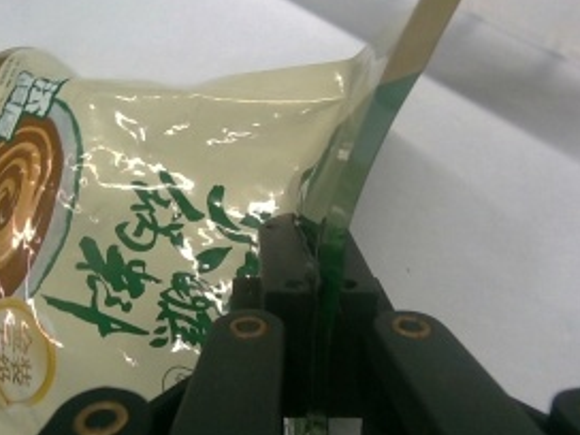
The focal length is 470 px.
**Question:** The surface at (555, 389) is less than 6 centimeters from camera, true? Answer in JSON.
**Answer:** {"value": false}

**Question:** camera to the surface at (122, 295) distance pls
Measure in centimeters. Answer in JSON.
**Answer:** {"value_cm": 11.8}

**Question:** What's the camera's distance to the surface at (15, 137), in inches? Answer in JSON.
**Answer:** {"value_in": 5.2}

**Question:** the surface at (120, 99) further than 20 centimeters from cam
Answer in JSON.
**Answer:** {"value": false}

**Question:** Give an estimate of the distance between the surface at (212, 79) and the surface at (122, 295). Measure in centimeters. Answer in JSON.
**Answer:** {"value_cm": 7.5}

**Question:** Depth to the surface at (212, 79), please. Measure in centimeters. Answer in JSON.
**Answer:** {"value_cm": 15.1}

